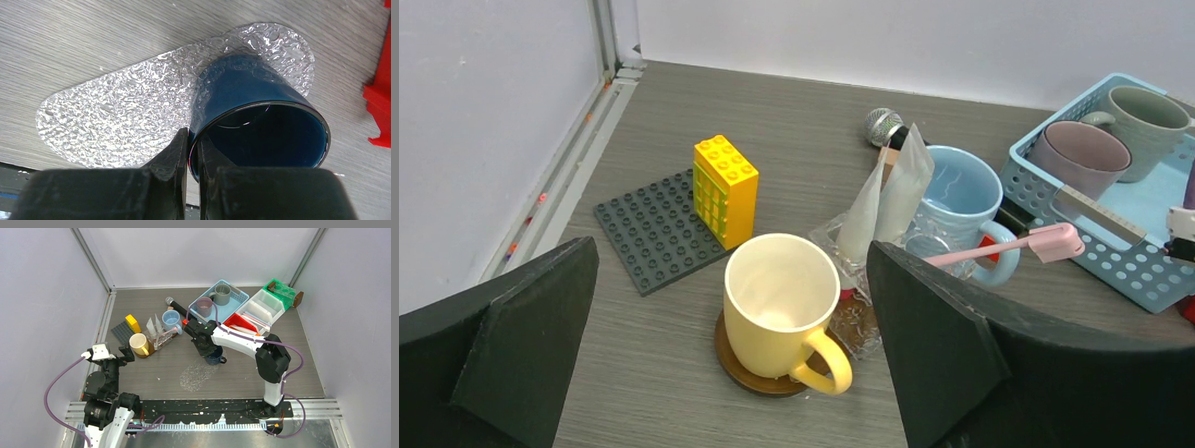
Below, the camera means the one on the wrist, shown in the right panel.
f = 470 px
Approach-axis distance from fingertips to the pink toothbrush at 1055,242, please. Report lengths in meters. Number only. 0.090
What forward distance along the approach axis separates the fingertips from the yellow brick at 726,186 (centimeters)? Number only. 19.7
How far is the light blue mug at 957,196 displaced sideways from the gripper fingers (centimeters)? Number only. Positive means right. 22.8
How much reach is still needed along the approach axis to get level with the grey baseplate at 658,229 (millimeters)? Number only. 212
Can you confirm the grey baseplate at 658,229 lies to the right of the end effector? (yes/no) No
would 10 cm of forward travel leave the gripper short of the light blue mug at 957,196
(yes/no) Yes
